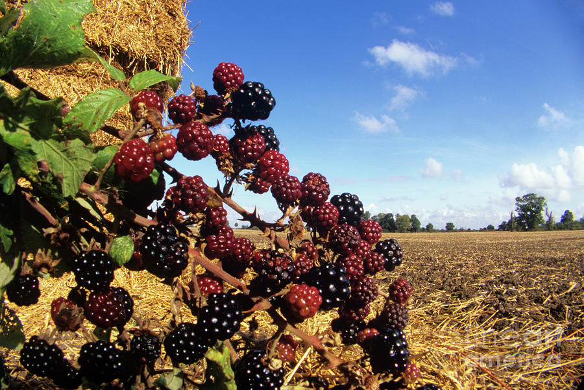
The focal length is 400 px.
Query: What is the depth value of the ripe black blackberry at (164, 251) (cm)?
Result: 15.5
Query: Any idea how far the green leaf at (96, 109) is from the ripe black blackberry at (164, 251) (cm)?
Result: 6.2
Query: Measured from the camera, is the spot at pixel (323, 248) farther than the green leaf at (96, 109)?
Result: Yep.
